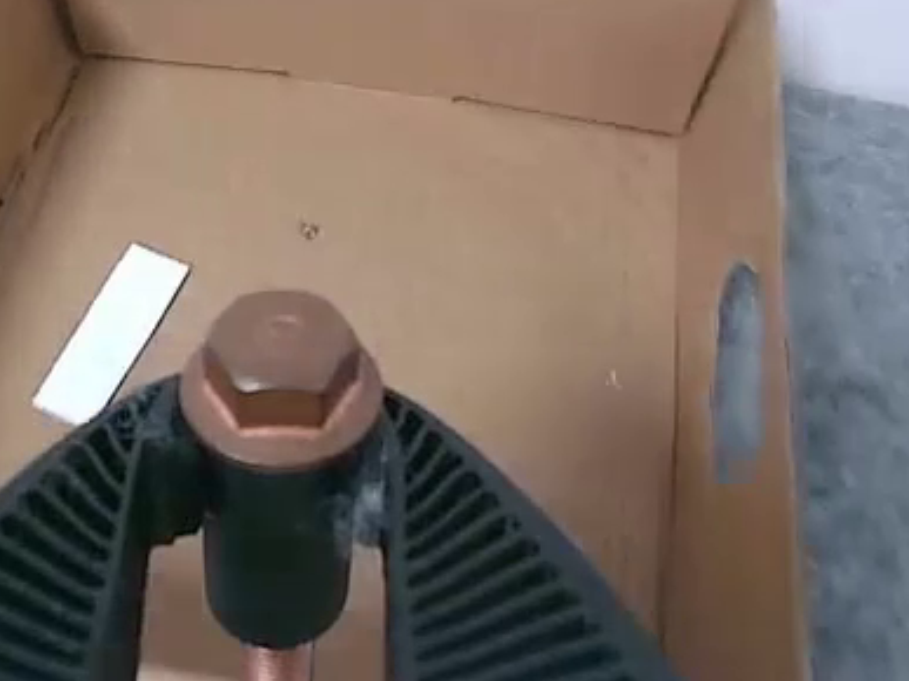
the label major axis length: 5.3 cm
sensor-to-black sleeve distance: 12.3 cm
closest between the cardboard box and the bolt: The bolt
